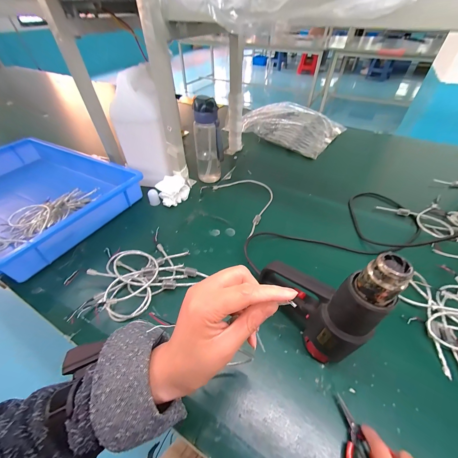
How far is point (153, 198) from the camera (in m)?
0.609
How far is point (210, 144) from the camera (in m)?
0.611
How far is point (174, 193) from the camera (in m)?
0.604
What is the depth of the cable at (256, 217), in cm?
64.8
